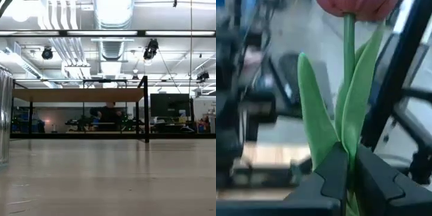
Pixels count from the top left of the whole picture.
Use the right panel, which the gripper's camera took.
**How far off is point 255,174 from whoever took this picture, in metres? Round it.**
Approximately 0.61 m.

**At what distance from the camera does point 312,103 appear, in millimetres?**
Approximately 104 mm.

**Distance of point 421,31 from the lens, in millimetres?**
Approximately 448 mm.

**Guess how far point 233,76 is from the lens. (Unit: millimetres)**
Approximately 355 mm.

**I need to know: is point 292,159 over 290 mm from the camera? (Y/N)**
Y.

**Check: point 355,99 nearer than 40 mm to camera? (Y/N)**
N.

